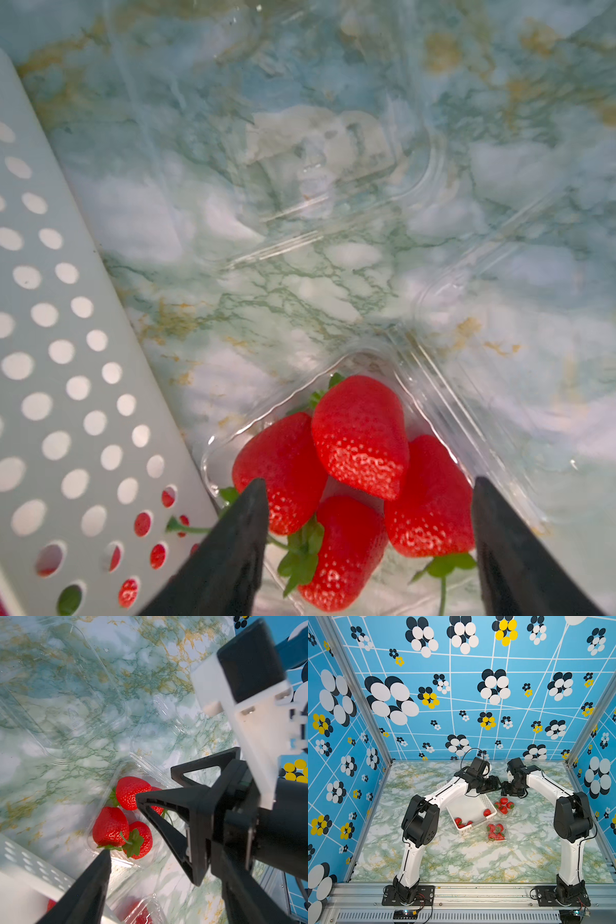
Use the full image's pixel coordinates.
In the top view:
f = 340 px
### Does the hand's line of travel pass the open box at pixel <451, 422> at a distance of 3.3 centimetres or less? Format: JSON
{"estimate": false}

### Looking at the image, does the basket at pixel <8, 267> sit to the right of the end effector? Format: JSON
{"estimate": false}

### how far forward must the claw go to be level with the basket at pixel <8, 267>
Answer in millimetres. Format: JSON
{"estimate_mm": 57}

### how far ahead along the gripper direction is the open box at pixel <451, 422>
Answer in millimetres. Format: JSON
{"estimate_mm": 53}

